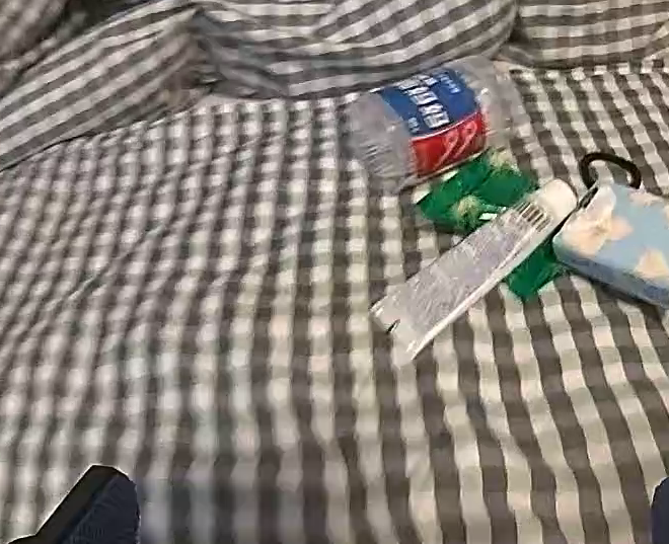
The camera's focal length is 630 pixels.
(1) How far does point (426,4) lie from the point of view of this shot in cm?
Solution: 42.0 centimeters.
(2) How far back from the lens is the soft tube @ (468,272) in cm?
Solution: 28.7 centimeters.
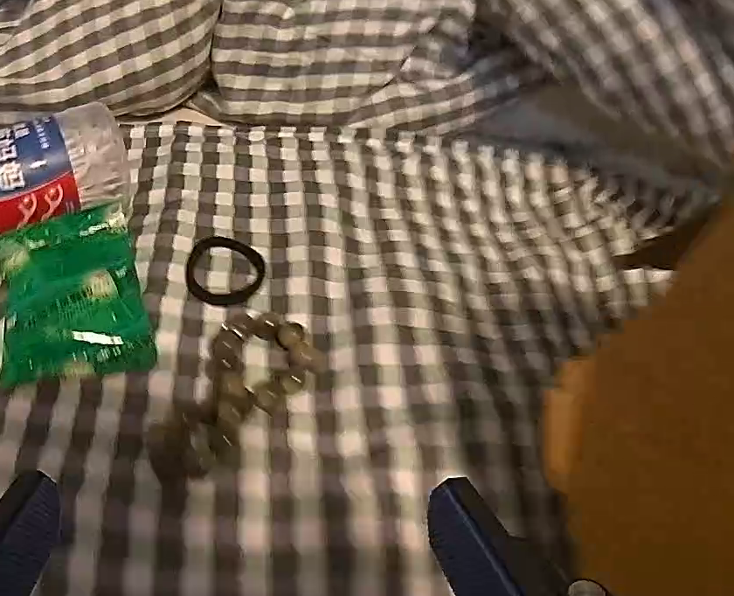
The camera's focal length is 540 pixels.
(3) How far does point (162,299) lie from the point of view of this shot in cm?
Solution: 22.3 centimeters.
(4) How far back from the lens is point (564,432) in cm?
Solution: 14.8 centimeters.
